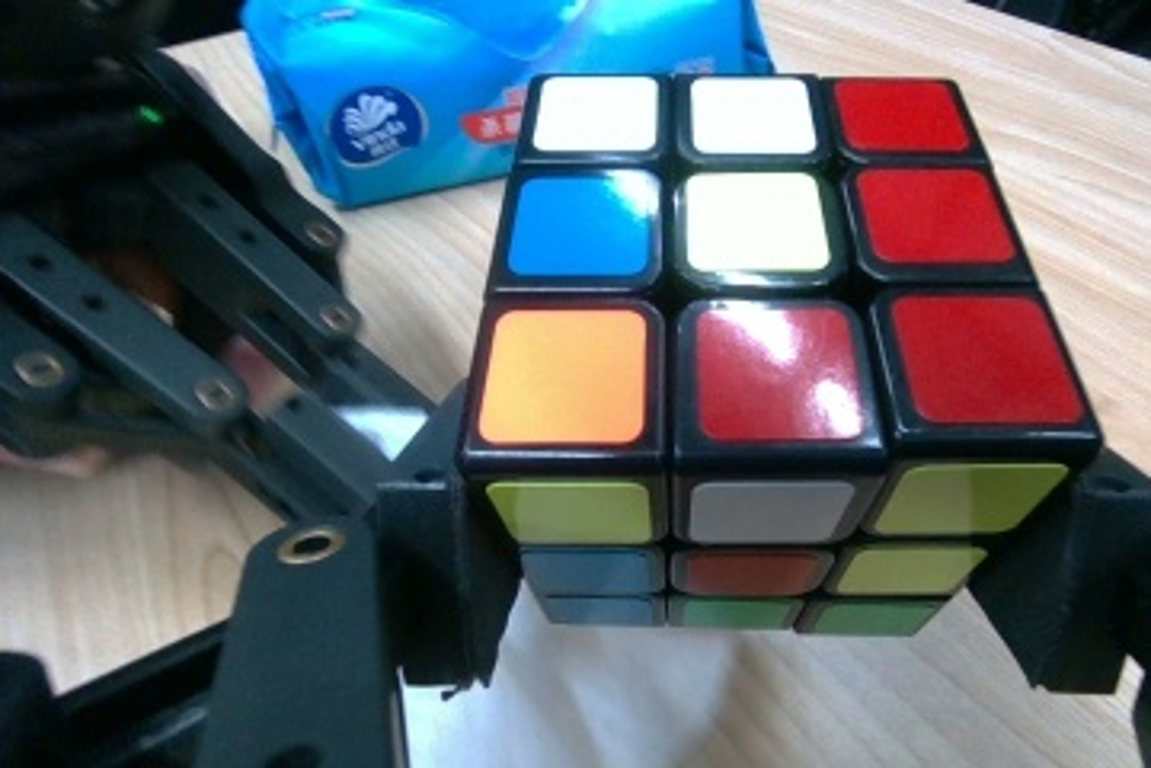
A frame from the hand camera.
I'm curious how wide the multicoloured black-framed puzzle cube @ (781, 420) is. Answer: about 2.0 inches
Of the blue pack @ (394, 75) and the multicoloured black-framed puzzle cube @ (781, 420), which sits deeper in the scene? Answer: the blue pack
